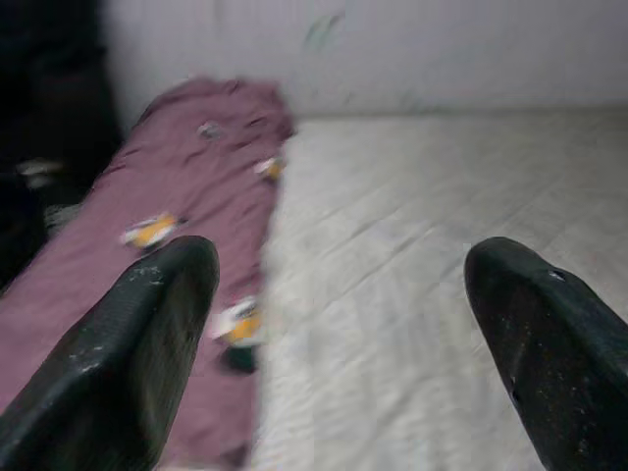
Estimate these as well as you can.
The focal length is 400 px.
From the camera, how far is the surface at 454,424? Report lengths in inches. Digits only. 18.3
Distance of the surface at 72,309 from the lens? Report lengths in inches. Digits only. 24.1
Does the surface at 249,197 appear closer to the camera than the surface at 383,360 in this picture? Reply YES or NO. NO
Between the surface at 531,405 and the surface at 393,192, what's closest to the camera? surface at 531,405
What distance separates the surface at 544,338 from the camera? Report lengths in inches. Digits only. 2.8
